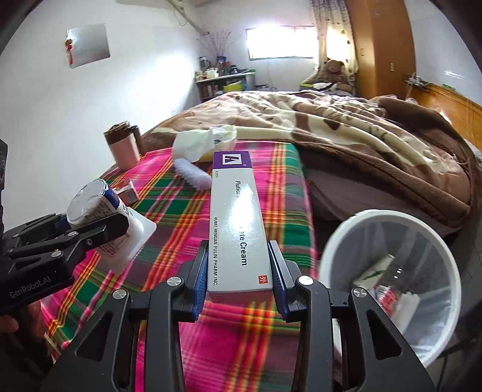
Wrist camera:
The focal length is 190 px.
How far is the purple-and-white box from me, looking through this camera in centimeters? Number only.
9.1

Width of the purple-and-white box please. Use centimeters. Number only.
3.3

